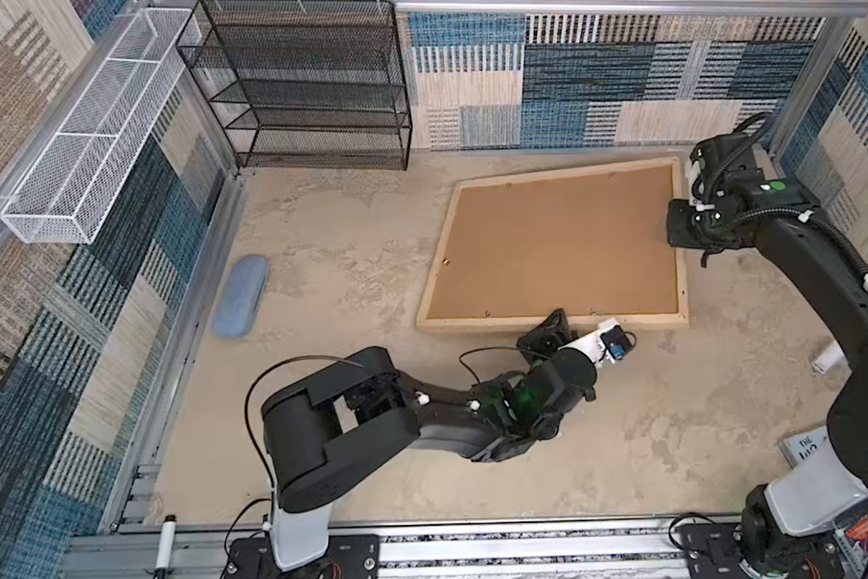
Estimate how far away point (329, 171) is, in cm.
121.6
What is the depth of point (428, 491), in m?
0.809
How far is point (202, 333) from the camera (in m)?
0.982
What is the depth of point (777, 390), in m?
0.903
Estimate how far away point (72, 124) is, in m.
0.740
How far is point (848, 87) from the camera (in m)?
1.028
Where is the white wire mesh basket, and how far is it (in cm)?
(60, 197), 71.1 cm
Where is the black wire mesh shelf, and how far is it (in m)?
(294, 81), 1.121 m
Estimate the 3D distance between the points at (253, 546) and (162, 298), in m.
0.462
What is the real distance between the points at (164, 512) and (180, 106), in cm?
69.2
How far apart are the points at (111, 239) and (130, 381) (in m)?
0.234
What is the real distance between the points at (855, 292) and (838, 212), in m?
0.660
